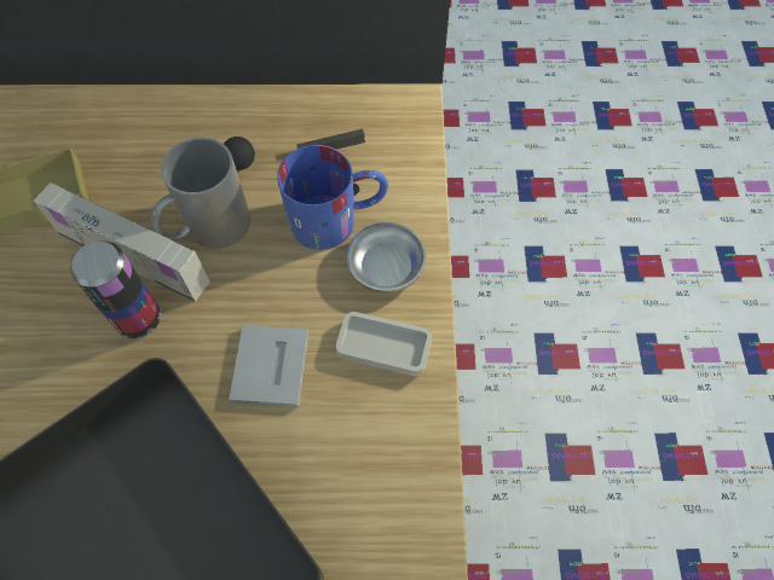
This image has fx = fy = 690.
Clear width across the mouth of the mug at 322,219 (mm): 81 mm
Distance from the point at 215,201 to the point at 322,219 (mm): 118 mm
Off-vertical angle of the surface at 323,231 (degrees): 2 degrees
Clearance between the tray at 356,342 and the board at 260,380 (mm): 34 mm
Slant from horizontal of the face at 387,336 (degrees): 0 degrees
